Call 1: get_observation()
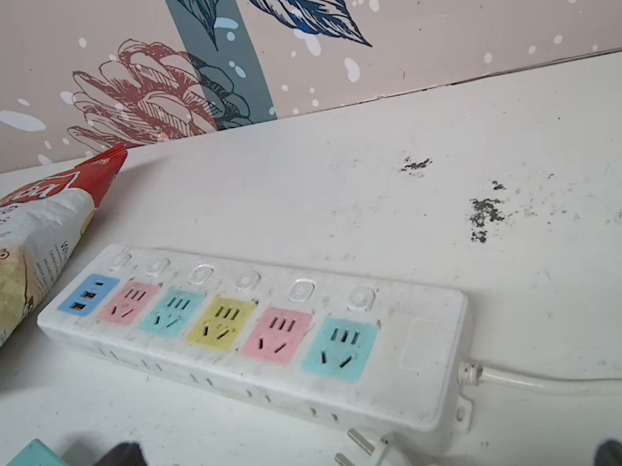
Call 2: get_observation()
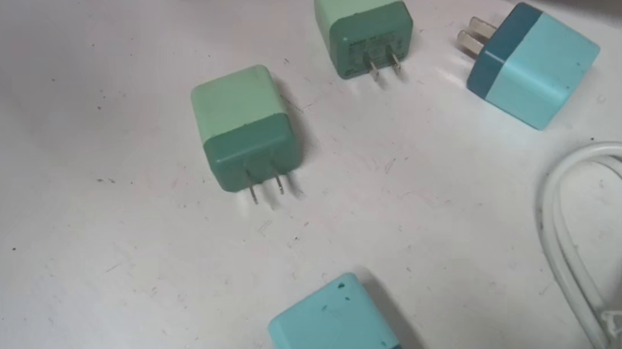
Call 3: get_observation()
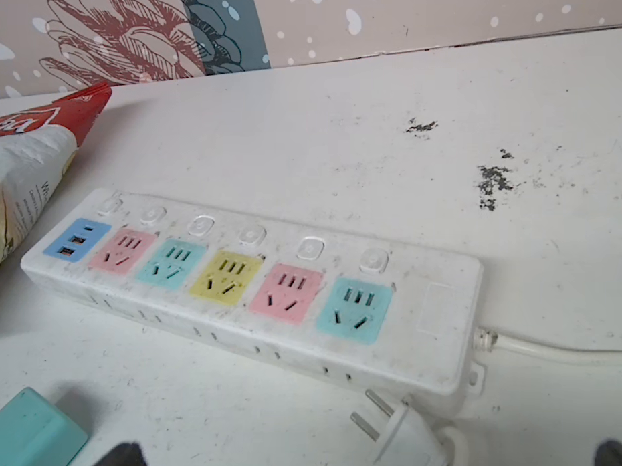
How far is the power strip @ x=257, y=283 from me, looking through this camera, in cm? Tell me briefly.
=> 26.2 cm from the camera.
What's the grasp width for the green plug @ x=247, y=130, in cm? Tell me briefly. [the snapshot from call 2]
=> Around 4.1 cm across.
